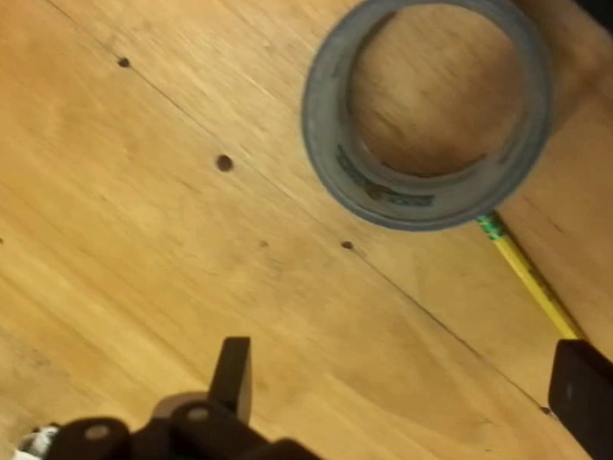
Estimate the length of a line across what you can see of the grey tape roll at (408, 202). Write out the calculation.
True span: about 8.9 cm
Opposite edges: (302, 115), (551, 115)
Span in the image = 551 - 302 = 249 px
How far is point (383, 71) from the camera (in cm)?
24.8
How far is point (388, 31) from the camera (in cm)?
23.9
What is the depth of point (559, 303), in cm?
27.8
